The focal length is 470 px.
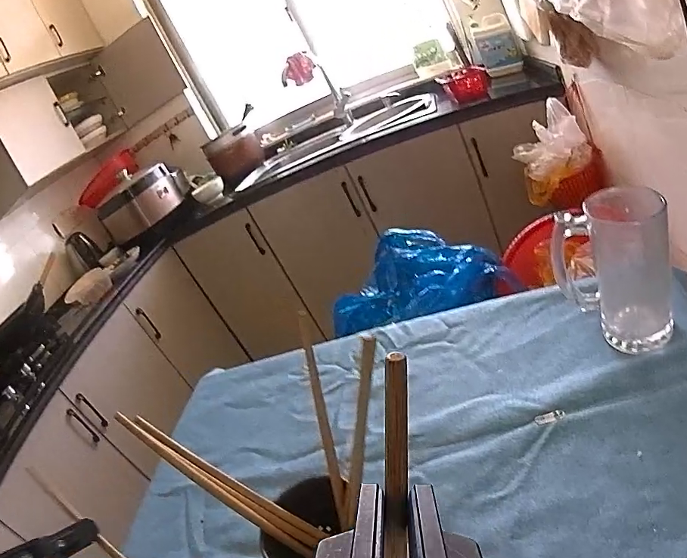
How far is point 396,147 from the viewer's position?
139.1cm

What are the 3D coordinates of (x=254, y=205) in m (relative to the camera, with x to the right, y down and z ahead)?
(-0.304, -0.259, 1.569)

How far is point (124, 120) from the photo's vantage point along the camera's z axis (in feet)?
6.48

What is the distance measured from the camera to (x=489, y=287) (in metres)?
0.80

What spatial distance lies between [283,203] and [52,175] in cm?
99.6

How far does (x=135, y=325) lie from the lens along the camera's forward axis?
55.27 inches

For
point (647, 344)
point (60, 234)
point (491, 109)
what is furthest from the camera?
point (60, 234)

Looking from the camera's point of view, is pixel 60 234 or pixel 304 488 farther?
pixel 60 234

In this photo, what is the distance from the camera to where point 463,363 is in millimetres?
501

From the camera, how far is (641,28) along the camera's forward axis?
41.9cm

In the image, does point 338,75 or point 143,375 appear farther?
point 338,75

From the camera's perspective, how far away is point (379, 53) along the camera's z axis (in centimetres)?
180.5

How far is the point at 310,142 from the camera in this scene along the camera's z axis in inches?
70.92

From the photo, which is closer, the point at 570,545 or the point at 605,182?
the point at 570,545

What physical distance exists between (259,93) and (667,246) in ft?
6.40

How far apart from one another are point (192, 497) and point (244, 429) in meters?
0.11

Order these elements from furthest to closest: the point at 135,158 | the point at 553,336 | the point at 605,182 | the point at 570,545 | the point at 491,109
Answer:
the point at 135,158 → the point at 491,109 → the point at 605,182 → the point at 553,336 → the point at 570,545

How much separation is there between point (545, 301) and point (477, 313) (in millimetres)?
89

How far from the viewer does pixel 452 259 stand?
0.83 metres

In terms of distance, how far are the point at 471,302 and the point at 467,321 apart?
0.22 m

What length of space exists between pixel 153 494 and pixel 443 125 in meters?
1.22

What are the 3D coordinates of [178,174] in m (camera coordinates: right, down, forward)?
(-0.720, -0.481, 1.920)

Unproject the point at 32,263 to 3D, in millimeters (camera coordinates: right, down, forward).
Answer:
(-1290, -136, 1629)
